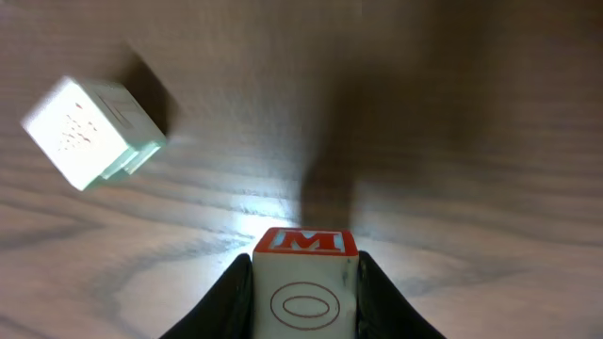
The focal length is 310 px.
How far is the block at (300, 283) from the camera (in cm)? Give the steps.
Real span ≈ 2.8 cm
Opposite edges: (253, 283), (356, 283)
Span in the image = 356 - 253 = 103 px
Distance from the camera = focal length * real span / span in the image = 310 * 2.8 / 103 = 8.4 cm
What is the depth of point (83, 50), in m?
0.140
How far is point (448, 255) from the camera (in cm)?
13.3
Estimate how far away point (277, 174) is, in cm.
13.7
